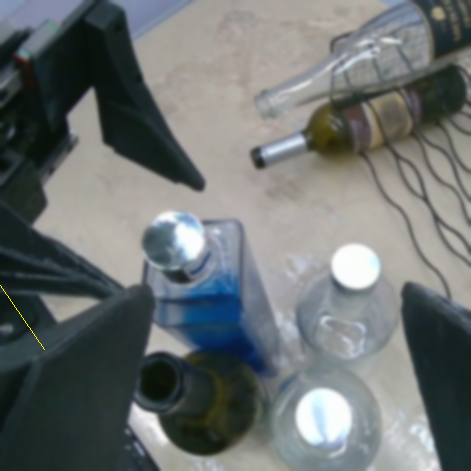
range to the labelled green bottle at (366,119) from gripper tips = 440 millimetres
